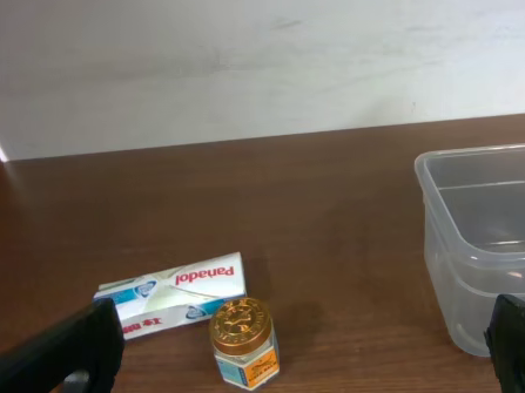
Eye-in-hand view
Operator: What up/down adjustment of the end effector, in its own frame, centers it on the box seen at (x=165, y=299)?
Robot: down 14.0 cm
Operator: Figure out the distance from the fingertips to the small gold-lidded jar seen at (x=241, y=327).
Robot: about 16.0 cm
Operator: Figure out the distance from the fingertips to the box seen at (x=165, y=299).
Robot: about 23.7 cm
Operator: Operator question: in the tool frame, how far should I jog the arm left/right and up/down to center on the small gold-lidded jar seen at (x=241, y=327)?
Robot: left 4.2 cm; down 11.5 cm
